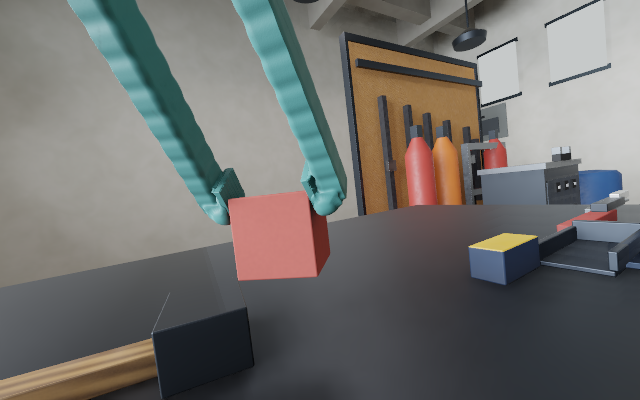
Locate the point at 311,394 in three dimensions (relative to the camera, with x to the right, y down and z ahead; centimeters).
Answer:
(-0.7, 15.7, 21.4)

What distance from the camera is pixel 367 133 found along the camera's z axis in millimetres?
2930

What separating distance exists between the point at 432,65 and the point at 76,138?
179.86 inches

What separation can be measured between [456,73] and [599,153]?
9.585 feet

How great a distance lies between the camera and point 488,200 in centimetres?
254.4

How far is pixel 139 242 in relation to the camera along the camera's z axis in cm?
349.8

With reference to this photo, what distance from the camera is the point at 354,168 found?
289.9 cm

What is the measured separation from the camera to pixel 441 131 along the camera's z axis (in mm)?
2753

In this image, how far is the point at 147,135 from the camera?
11.686 feet

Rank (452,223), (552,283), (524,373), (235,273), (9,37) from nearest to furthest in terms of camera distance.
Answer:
(524,373), (552,283), (235,273), (452,223), (9,37)

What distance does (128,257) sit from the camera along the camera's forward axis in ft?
11.27

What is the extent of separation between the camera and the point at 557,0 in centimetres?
457.7

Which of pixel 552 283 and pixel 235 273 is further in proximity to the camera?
pixel 235 273

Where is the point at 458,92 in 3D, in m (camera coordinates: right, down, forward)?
(1.989, -1.544, 3.801)

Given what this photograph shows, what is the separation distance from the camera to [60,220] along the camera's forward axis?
3114 millimetres

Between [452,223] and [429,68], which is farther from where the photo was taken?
[429,68]

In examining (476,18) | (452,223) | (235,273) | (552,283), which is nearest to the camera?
(552,283)

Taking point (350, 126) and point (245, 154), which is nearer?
point (350, 126)

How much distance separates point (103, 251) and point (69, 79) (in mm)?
2114

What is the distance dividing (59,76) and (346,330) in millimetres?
4501

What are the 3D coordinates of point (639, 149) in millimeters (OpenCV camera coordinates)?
(4834, -764, 4005)

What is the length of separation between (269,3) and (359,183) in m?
2.75

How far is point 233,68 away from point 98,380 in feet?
15.23
